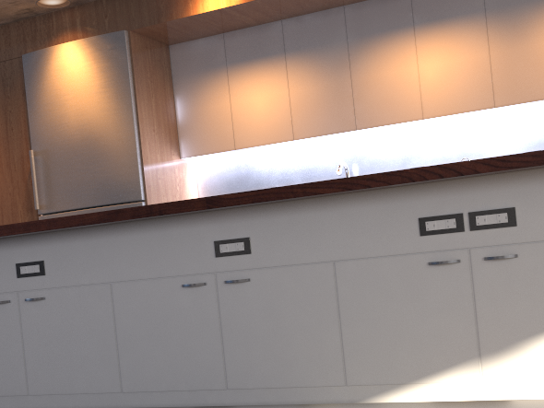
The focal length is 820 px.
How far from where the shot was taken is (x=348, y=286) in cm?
311

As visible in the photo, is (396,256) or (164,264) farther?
(164,264)

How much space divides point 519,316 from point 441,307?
0.28m

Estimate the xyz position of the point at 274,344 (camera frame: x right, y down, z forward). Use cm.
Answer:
(1, 56, 322)

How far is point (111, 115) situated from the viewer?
19.7 feet

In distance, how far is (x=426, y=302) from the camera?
117 inches

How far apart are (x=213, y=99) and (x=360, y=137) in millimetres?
1179

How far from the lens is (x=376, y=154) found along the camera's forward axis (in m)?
6.07

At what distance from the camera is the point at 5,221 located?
647 centimetres

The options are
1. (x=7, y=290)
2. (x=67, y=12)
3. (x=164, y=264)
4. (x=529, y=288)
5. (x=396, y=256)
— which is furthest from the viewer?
(x=67, y=12)

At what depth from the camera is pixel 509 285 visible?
2.87 metres

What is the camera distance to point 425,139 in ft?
19.4

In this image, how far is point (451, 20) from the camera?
5.63 m

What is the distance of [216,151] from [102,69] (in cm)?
103

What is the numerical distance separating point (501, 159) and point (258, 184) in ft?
12.4

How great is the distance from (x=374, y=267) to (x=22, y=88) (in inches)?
166

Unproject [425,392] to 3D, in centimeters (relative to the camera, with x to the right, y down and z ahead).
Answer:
(57, 70, 298)

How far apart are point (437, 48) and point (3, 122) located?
3.37 m

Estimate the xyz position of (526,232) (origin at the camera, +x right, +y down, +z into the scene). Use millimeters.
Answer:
(890, 101, 2847)

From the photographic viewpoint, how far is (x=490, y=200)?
2.90 meters

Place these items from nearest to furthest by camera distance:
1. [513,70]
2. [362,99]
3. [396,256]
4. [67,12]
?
[396,256], [513,70], [362,99], [67,12]

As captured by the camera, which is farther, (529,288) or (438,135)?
(438,135)

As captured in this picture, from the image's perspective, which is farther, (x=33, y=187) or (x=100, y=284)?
(x=33, y=187)
